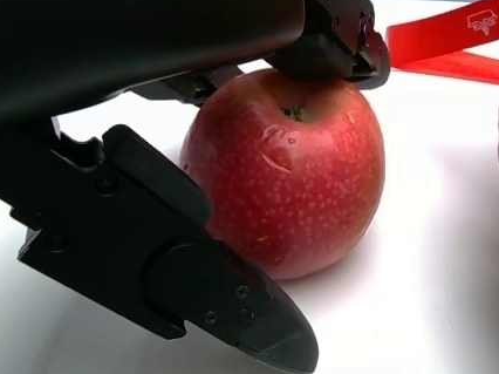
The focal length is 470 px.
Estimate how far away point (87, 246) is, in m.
0.087
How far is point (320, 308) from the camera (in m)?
0.150
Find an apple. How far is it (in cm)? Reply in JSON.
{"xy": [285, 154], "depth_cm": 12.5}
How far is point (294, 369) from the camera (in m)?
0.114
